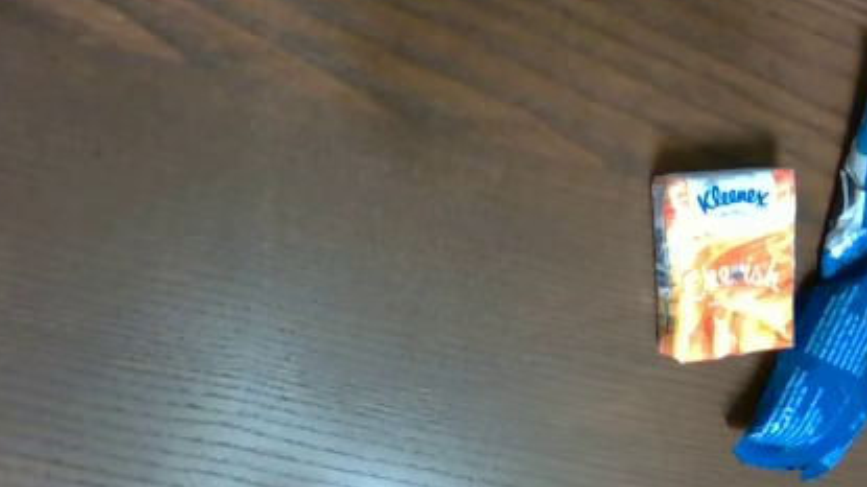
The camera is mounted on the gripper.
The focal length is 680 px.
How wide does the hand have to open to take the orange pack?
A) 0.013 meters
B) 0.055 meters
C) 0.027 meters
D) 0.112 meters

B

